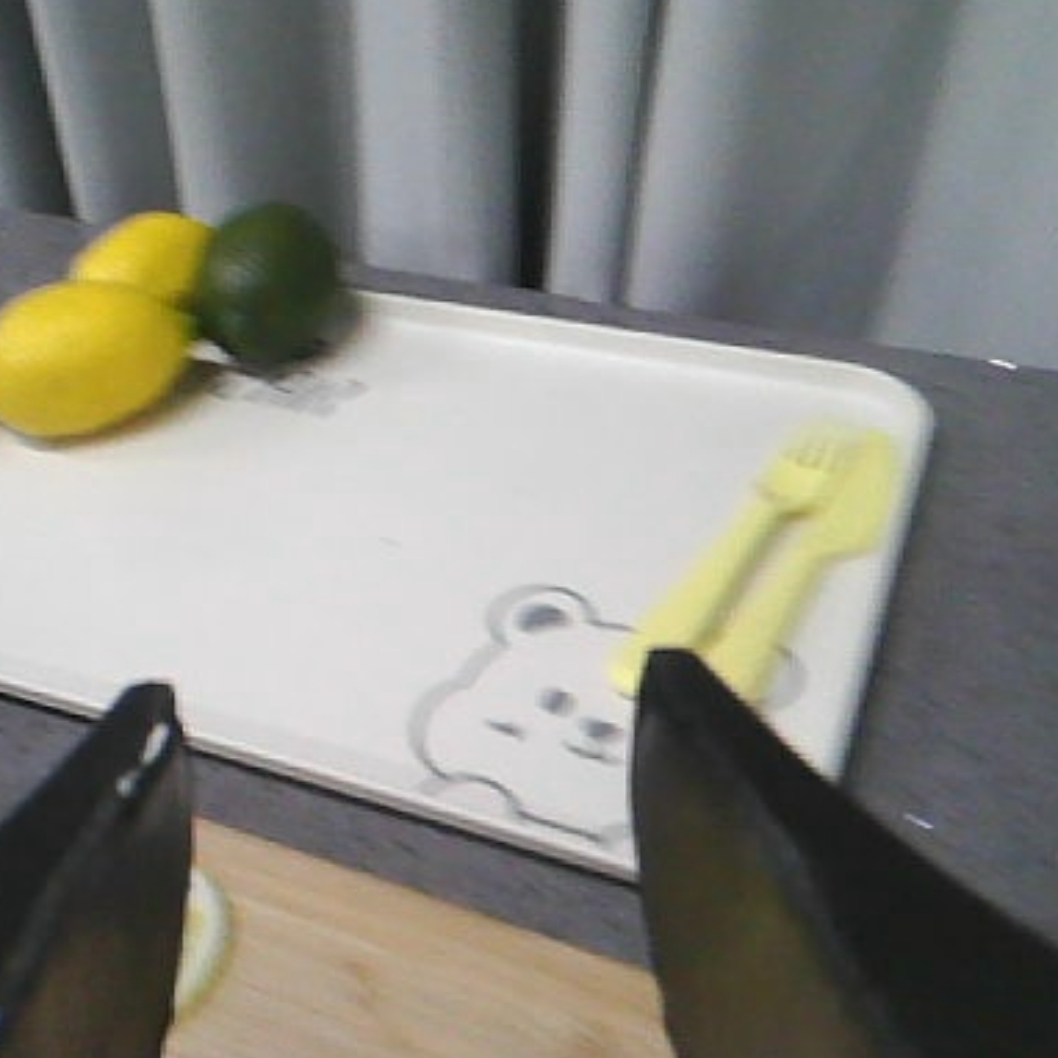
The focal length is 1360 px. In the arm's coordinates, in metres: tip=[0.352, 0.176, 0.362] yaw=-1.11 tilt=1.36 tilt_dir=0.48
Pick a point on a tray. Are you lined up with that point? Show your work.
Tray: at (347, 535)
Where the gripper would land, going straight down: below the image
Offset right in the image ≈ -0.050 m
Offset up in the image ≈ 0.324 m
Image right, in the arm's axes = (cos(yaw), sin(yaw)) = (cos(-1.11), sin(-1.11)) = (0.445, -0.896)
Image up, in the arm's axes = (-sin(yaw), cos(yaw)) = (0.896, 0.445)
Move = offset right * image right + offset up * image up = -0.050 * (0.445, -0.896) + 0.324 * (0.896, 0.445) = (0.268, 0.189) m
Target = tip + move = (0.352, 0.176) + (0.268, 0.189) = (0.620, 0.365) m
Length of the move = sqrt(0.268^2 + 0.189^2) = 0.328 m
Lined up (within 0.02 m)? 0.328 >= 0.02, so no
